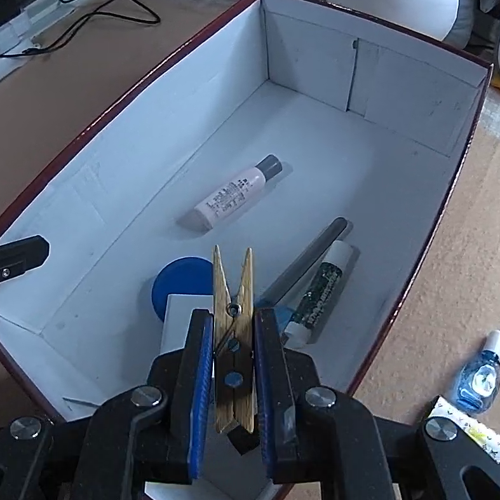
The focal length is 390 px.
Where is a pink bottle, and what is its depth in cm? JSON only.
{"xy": [234, 193], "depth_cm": 27.4}
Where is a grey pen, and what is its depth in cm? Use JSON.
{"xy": [304, 255], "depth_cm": 26.2}
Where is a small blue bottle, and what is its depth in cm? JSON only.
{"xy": [480, 373], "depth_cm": 19.6}
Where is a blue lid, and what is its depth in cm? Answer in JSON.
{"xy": [183, 277], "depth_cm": 24.7}
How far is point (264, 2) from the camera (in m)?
0.283
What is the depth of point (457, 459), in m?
0.052
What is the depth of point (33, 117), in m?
0.378
